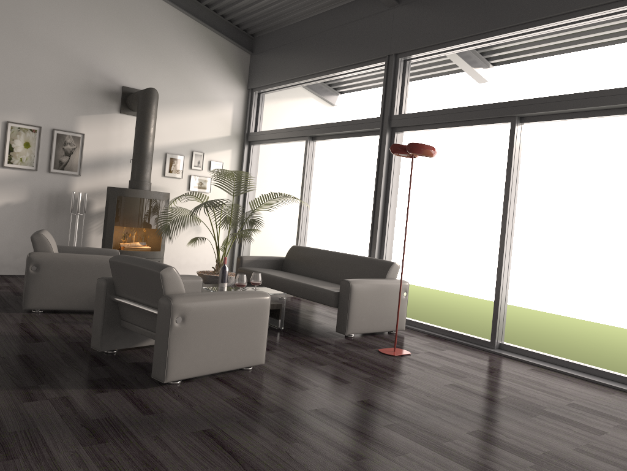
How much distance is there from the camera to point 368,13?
264 inches

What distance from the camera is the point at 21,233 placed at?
6963 millimetres

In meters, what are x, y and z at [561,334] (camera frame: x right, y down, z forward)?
(2.90, 1.40, 6.35)

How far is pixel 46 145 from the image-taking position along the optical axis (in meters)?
7.08

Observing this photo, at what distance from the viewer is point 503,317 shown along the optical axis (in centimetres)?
517

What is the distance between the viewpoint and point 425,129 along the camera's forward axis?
5967mm

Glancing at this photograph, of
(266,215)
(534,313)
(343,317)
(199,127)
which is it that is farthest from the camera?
(266,215)

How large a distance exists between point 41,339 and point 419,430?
2.82m

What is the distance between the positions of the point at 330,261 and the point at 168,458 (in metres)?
4.02

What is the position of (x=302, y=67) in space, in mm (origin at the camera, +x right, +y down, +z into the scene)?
(-161, -2084, 7722)

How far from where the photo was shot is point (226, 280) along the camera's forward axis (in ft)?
17.5

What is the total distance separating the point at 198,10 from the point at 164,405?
22.3 feet

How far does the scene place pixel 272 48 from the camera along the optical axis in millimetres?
8392

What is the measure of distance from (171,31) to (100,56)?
1.16 m

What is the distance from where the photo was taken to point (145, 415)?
279 cm

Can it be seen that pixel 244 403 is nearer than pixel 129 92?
Yes

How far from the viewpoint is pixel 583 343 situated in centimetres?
594

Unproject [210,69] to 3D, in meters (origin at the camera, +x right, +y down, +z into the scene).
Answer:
(-1.61, -2.26, 8.46)

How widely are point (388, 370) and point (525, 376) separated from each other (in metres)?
1.14

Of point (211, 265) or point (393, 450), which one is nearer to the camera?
point (393, 450)

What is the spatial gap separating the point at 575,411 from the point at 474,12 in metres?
3.83

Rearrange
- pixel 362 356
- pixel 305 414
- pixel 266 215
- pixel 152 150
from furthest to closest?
pixel 266 215, pixel 152 150, pixel 362 356, pixel 305 414

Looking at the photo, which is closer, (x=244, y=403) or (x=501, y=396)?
(x=244, y=403)
